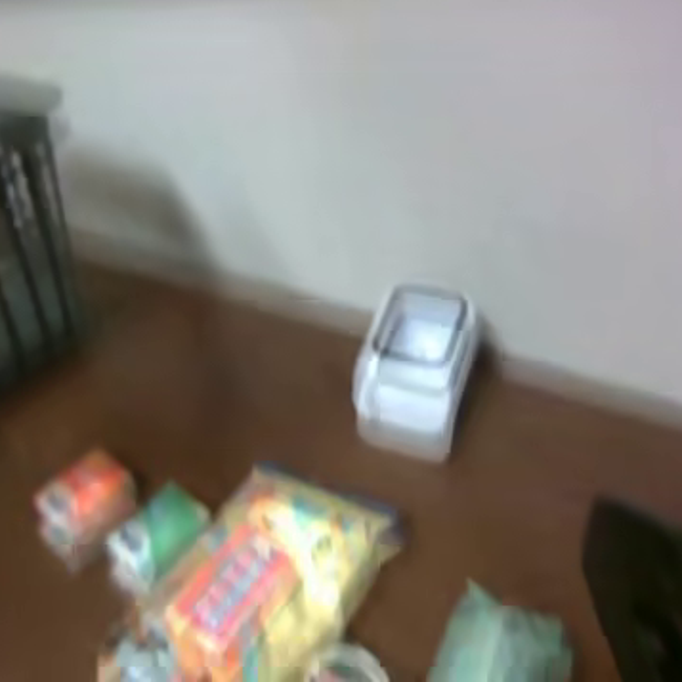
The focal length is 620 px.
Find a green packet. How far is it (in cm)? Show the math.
Position in the image: (507, 642)
Edges: (446, 632), (564, 632)
Size in the image = 564 − 446 = 118 px
Actual size ≈ 7.4 cm
Distance = focal length × actual size ÷ size in the image = 620 × 7.4 ÷ 118 = 38.9 cm
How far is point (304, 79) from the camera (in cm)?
61.4
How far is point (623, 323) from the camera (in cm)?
55.2
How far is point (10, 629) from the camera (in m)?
0.474
